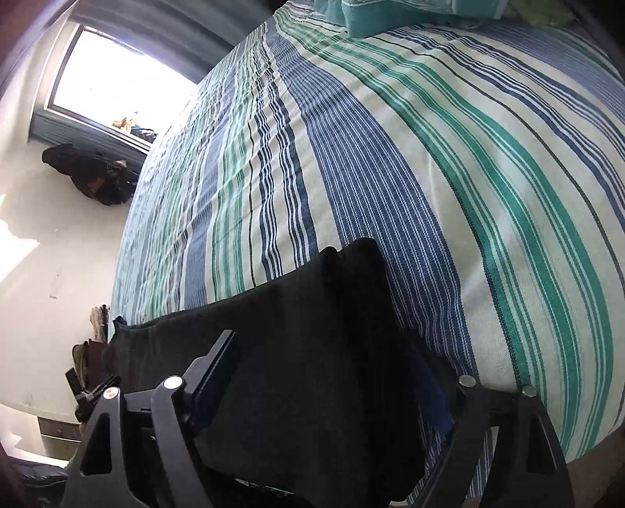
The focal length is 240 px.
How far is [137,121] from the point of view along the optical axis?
2.246 meters

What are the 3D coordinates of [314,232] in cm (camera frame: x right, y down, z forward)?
(0.1, -2.1, 14.5)

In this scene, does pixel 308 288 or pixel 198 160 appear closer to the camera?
pixel 308 288

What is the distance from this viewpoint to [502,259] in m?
0.072

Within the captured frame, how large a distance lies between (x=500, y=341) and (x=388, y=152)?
0.377 feet

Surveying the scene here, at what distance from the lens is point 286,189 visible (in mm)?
177

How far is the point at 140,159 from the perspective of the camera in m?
2.171

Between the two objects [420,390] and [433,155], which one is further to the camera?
[433,155]

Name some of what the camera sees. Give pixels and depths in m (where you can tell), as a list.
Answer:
- bright window (116, 78)
- pants (312, 312): 0.116 m

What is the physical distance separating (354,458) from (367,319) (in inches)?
2.65

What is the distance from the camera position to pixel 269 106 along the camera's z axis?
0.267 meters

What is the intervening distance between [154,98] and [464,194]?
12.687 feet

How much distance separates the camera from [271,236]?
17.3cm

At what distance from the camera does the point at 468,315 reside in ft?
0.254

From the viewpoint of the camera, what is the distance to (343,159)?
146 millimetres

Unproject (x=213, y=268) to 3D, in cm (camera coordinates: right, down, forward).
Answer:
(-9.7, 0.1, 21.8)

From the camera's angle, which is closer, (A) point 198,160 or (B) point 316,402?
(B) point 316,402

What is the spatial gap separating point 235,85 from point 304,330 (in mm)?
625
